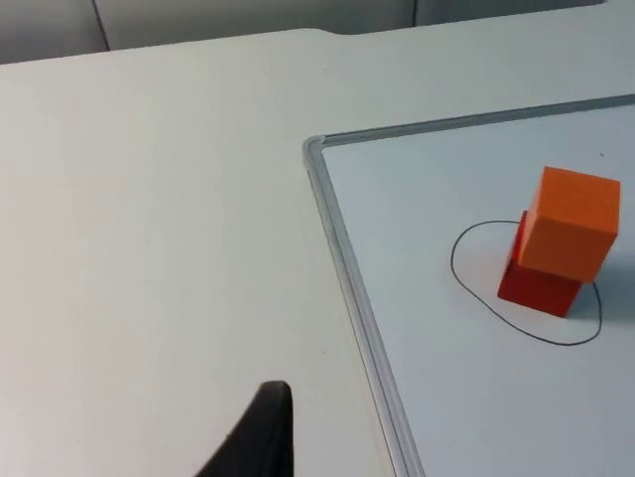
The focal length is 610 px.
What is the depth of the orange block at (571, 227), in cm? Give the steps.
True span: about 6.9 cm
Opposite edges: (561, 275), (583, 173)
Span in the image = sqrt((583 - 561)^2 + (275 - 173)^2) = 104 px
Distance from the camera = focal length * true span / span in the image = 610 * 6.9 / 104 = 40.5 cm
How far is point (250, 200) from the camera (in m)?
0.552
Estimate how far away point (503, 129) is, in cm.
60.6
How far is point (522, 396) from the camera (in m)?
0.414
